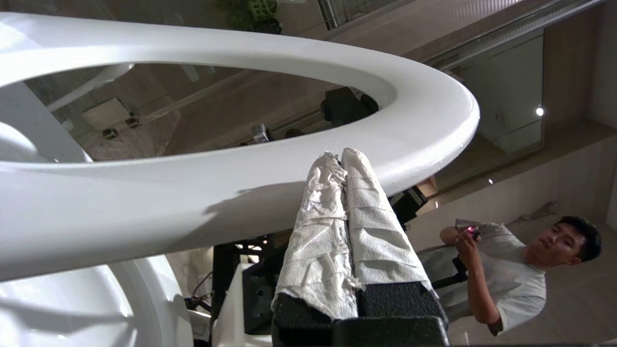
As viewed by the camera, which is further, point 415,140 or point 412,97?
point 412,97

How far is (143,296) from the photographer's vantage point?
1.456 feet

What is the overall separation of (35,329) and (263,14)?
121.1 cm

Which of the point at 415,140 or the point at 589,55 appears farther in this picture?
the point at 589,55

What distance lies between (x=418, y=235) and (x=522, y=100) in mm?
907

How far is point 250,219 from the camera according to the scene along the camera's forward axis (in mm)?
126

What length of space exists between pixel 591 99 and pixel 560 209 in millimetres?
607

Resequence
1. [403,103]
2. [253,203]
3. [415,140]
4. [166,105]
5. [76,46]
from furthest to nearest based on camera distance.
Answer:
[166,105], [76,46], [403,103], [415,140], [253,203]

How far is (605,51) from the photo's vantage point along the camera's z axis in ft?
5.01

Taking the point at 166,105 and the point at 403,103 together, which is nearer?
the point at 403,103

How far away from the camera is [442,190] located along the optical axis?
178.8 centimetres

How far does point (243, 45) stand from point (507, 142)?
193.3 centimetres

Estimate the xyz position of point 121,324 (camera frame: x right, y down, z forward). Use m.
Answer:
(-0.258, 0.208, 0.441)

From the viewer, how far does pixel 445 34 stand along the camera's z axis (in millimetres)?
1140

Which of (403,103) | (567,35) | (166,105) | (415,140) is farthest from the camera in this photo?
(567,35)

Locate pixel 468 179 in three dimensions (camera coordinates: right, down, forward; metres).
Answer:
(0.882, 0.033, 1.774)

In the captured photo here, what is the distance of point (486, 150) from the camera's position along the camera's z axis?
6.070ft

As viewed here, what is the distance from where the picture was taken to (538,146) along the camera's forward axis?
173.1cm

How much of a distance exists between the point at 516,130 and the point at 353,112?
6.307 feet

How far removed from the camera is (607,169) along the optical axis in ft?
5.54

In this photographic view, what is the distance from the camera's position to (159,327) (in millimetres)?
438

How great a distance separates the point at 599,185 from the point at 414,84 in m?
2.11

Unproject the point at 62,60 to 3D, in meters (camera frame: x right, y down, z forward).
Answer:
(-0.207, -0.095, 0.273)
